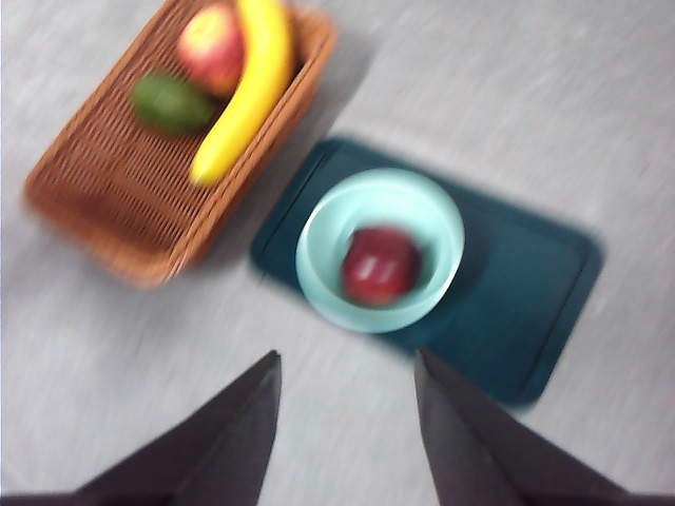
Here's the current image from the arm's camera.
To the gripper's fingertips, which is closer: the wicker basket located at (109, 183) or the teal bowl located at (394, 197)? The teal bowl.
Which side of the jaws is the banana located at (266, 25) on in the picture, left or right? Left.
which way does the banana located at (266, 25) move in the image to get to the wicker basket located at (109, 183), up or down? Down.
